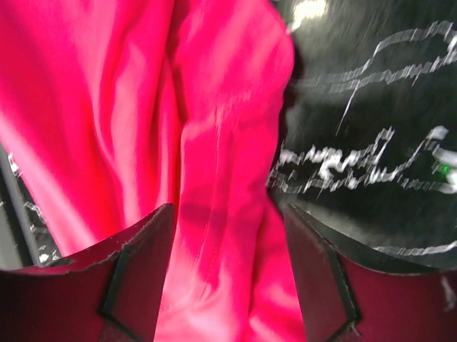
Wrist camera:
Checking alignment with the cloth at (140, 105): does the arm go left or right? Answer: left
